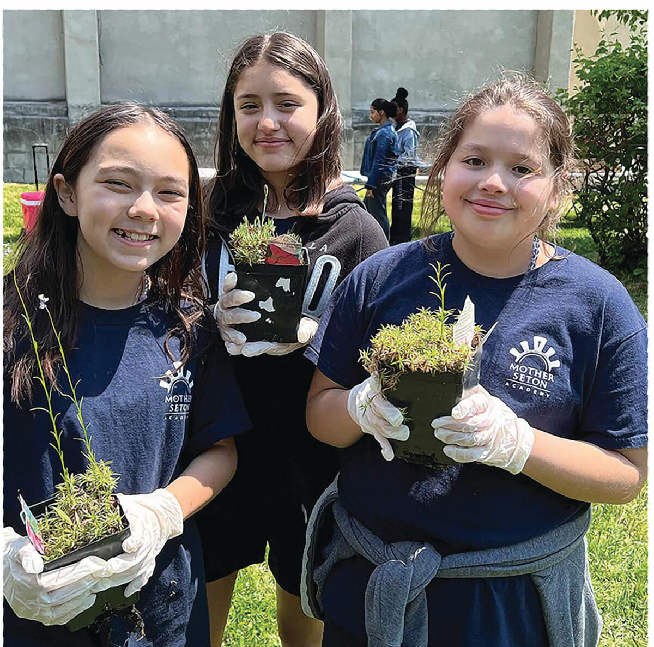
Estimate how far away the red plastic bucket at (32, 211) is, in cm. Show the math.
Opposite edges: (39, 190), (26, 232)
Real size ~ 35.9 cm
Apparent size = sqrt((39 - 26)**2 + (232 - 190)**2) = 44 px
Focal length ~ 720 px
Depth = focal length * real size / apparent size = 720 * 35.9 / 44 = 587.5 cm
